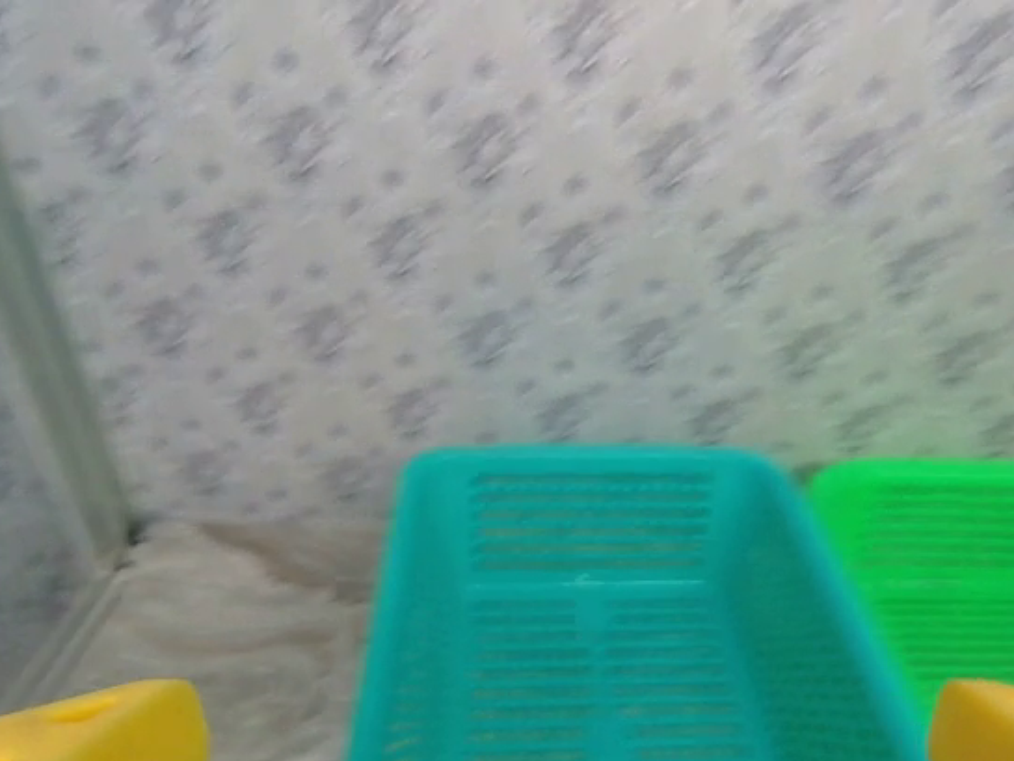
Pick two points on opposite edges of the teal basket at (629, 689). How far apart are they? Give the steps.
Actual span: about 25.7 cm
Edges: (367, 669), (884, 669)
Span in the image = 884 - 367 = 517 px
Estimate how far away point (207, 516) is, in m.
0.618
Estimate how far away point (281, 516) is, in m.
0.616
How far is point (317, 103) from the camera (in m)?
0.439
